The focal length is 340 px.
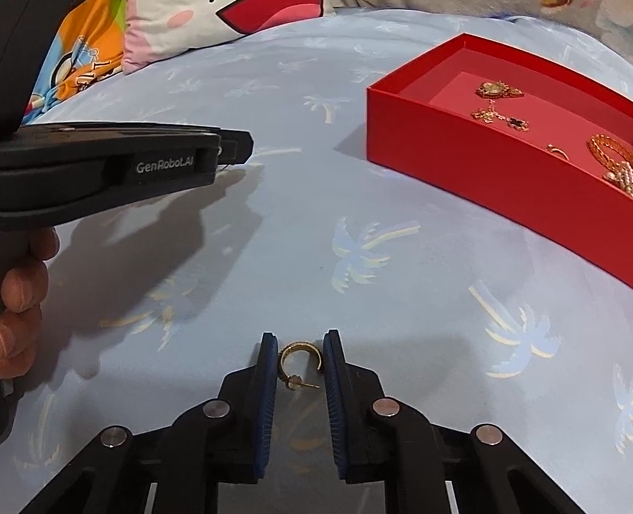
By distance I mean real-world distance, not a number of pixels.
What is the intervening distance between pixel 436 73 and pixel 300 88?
12.9cm

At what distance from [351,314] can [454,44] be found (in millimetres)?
303

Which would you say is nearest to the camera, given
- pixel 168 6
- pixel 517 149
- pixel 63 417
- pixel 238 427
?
pixel 238 427

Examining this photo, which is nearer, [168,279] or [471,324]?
[471,324]

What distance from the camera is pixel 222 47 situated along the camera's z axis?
1.423 ft

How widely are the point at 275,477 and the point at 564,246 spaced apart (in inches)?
7.16

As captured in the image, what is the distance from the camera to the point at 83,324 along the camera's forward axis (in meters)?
0.138

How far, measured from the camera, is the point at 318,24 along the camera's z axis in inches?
16.44

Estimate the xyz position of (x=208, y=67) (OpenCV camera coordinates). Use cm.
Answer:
(-13.6, -24.3, 36.8)

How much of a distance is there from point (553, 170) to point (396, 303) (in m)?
0.103

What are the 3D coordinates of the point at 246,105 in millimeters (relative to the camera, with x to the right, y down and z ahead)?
(-62, -136, 275)

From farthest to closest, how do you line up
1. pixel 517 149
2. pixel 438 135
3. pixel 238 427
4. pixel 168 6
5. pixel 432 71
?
pixel 168 6
pixel 432 71
pixel 438 135
pixel 517 149
pixel 238 427

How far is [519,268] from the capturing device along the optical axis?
0.146 m

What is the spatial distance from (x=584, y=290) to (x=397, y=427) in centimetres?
14.0

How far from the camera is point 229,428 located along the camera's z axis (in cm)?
7.0

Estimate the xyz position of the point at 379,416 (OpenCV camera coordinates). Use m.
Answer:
(0.015, 0.037, 0.072)

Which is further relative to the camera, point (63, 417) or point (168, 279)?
point (168, 279)

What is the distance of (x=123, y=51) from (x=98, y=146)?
536 mm

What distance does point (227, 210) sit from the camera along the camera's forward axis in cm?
18.4

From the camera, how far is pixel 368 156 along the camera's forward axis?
0.204 metres

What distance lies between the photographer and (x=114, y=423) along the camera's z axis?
107 mm

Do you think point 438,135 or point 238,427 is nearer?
point 238,427

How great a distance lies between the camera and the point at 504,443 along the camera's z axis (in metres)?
0.060
